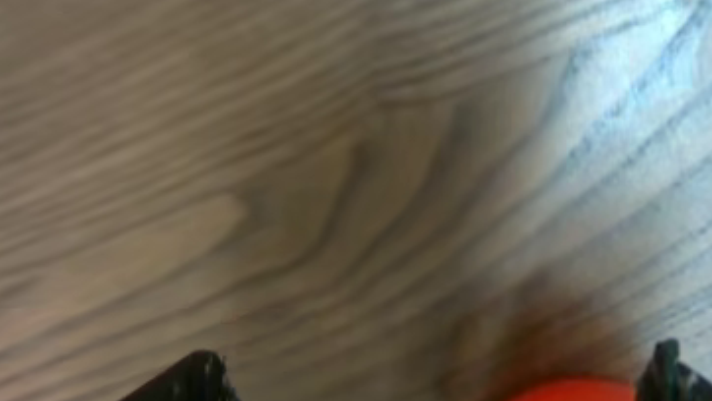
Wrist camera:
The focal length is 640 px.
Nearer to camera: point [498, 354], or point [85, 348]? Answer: point [498, 354]
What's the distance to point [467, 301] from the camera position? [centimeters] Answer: 17.1
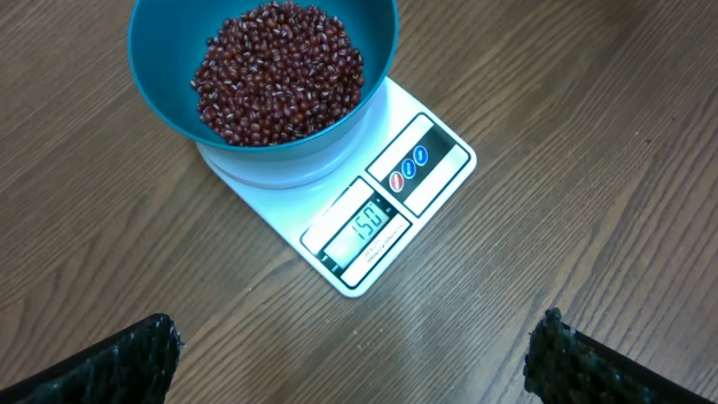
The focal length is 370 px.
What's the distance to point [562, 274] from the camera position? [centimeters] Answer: 28.4
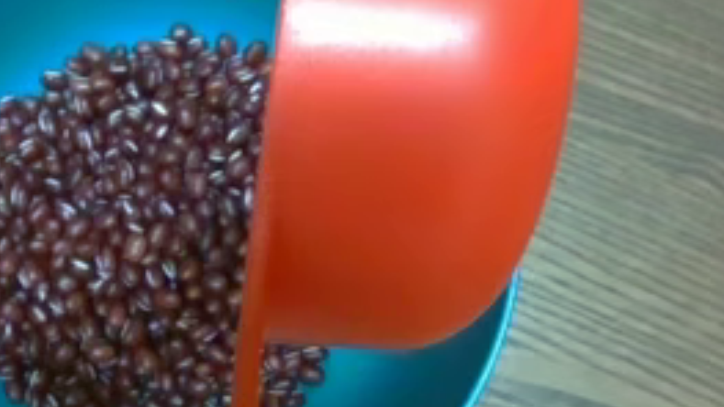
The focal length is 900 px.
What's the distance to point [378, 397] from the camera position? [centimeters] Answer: 23.7
